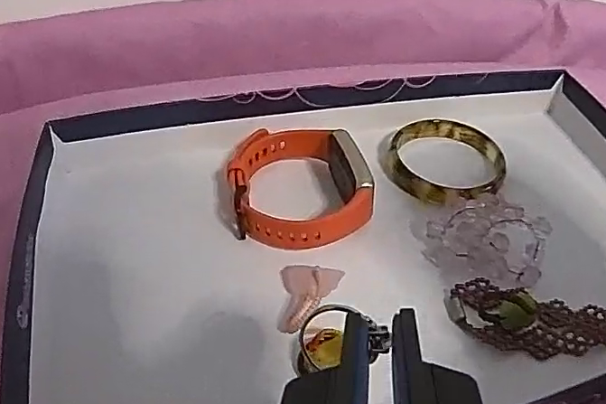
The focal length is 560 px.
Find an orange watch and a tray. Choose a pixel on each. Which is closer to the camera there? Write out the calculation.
Orange watch: pixel (351, 177), depth ≈ 24.2 cm
Tray: pixel (145, 348), depth ≈ 18.8 cm
Compare the depths: 18.8 < 24.2
Closer: tray
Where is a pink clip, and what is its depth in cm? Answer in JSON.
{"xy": [306, 283], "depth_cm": 21.7}
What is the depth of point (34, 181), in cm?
21.3
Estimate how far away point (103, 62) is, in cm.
30.6
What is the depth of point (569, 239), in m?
0.258
